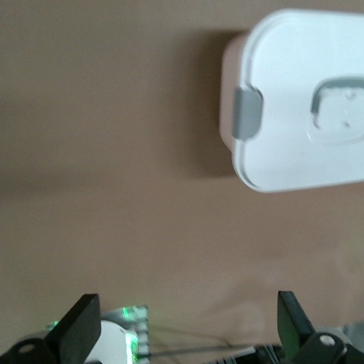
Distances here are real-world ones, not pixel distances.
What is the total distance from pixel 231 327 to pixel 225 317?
0.044 meters

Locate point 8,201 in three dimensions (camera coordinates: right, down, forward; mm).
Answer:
(-276, 31, 505)

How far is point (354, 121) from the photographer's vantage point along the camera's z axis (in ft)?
1.373

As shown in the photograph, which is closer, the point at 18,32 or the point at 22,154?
the point at 18,32

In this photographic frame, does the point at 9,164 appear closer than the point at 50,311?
Yes

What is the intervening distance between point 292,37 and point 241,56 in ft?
0.215

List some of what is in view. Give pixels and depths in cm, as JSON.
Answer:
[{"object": "box", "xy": [332, 104], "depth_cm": 39.7}]

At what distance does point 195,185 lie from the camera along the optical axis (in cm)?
57.3

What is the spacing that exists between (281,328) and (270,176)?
30.3 centimetres

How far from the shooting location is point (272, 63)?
0.353 metres

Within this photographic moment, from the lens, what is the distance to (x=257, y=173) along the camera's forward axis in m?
0.412

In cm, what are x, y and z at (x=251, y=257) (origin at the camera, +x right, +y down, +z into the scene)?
(16.2, 17.5, 68.5)

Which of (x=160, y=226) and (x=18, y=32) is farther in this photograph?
(x=160, y=226)

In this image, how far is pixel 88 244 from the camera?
1.869ft

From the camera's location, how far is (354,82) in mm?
392

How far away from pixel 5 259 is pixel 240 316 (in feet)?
1.787

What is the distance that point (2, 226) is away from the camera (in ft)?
1.701

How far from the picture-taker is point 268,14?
478 millimetres
